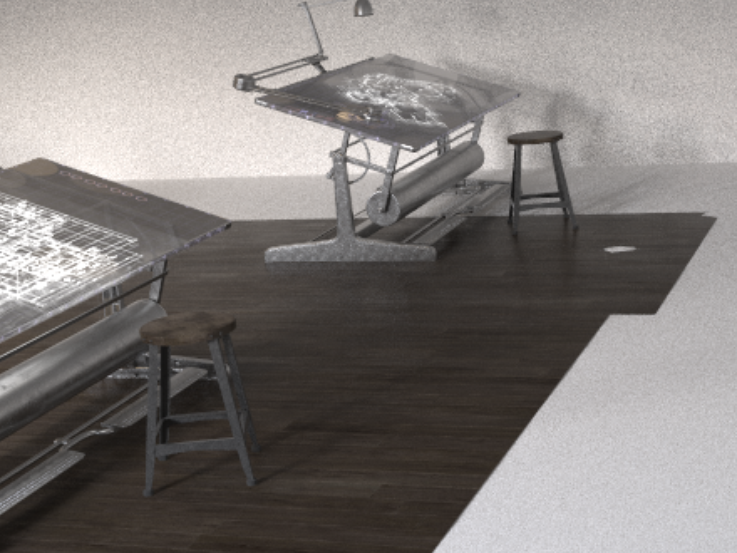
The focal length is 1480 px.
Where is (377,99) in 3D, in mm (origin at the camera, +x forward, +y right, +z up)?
(8269, 52, 990)

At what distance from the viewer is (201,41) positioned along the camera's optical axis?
10.8 meters

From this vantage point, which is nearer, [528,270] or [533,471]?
[533,471]

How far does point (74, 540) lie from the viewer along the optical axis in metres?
4.58

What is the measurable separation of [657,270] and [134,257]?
2.78 m

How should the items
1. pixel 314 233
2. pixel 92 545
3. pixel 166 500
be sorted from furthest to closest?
1. pixel 314 233
2. pixel 166 500
3. pixel 92 545

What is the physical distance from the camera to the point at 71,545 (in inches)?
179

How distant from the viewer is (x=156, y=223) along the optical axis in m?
5.82

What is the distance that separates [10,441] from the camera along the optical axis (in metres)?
5.56

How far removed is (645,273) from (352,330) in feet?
4.89

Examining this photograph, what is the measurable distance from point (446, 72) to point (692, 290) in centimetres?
316

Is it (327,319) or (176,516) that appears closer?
(176,516)

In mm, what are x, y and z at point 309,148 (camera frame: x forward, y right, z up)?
(10740, -430, 931)

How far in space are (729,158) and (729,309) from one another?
3563 millimetres

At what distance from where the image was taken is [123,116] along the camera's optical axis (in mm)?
11229

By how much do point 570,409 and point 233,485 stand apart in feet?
4.07

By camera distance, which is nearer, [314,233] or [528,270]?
[528,270]

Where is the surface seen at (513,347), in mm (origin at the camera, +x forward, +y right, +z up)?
(6093, 596, -291)

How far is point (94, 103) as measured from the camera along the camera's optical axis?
11290mm

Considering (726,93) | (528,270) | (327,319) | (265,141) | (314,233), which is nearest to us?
(327,319)

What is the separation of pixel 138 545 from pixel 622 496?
1460 mm

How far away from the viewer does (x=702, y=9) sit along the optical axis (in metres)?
9.49

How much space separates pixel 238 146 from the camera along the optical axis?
10.9 metres
